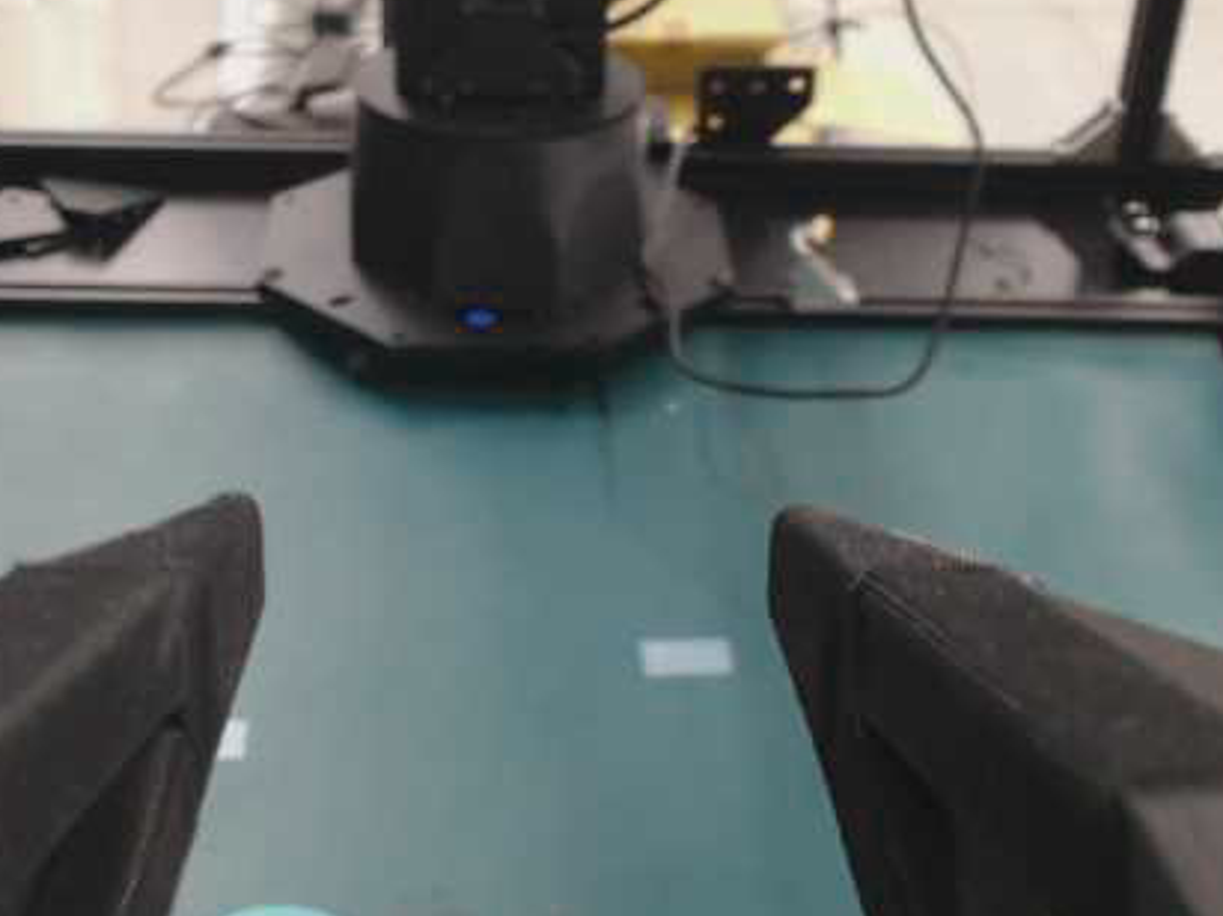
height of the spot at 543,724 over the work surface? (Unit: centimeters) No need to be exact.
0
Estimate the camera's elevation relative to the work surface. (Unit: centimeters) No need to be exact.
38
